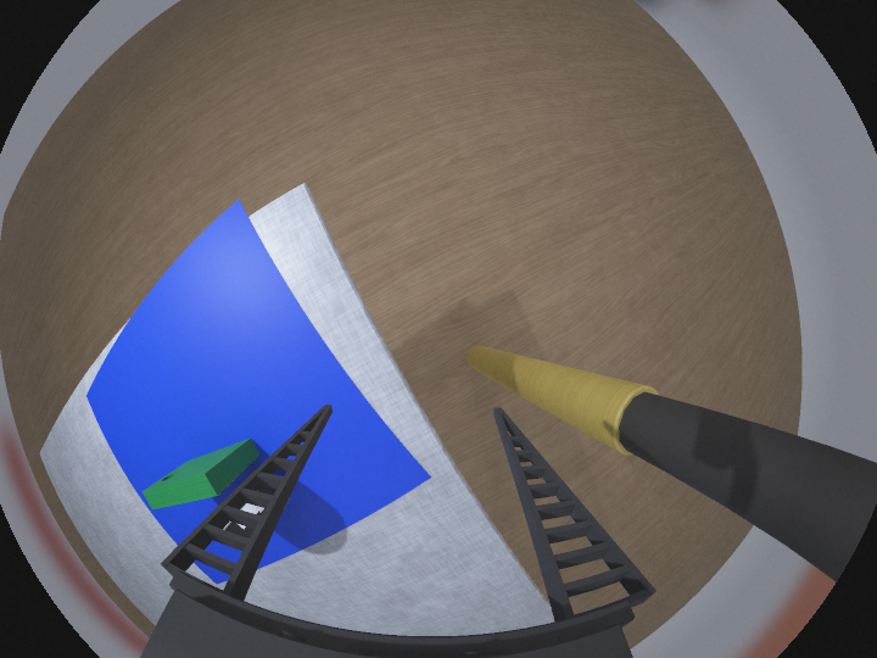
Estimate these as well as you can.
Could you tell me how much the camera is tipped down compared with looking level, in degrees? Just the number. 83
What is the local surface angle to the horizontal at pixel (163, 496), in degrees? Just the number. 0
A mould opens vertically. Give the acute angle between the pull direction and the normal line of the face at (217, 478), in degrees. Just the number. 90
